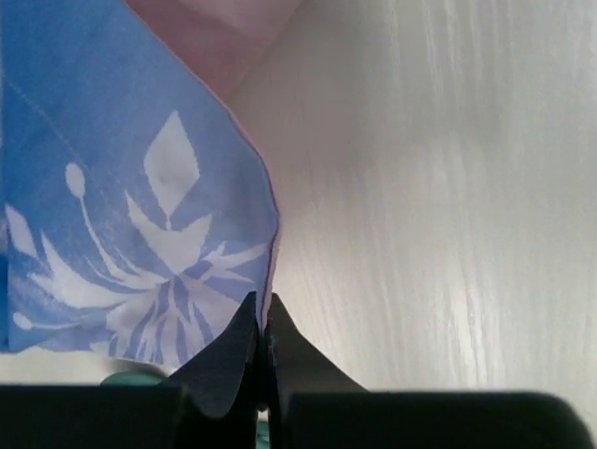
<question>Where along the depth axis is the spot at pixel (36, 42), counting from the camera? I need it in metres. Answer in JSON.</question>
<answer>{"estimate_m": 0.144}</answer>
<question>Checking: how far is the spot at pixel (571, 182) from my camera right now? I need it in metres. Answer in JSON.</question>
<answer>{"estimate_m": 0.153}</answer>
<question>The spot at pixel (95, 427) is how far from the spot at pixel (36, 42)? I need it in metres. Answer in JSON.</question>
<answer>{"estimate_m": 0.149}</answer>
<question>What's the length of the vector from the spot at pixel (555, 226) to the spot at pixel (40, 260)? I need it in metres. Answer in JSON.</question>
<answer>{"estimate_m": 0.186}</answer>
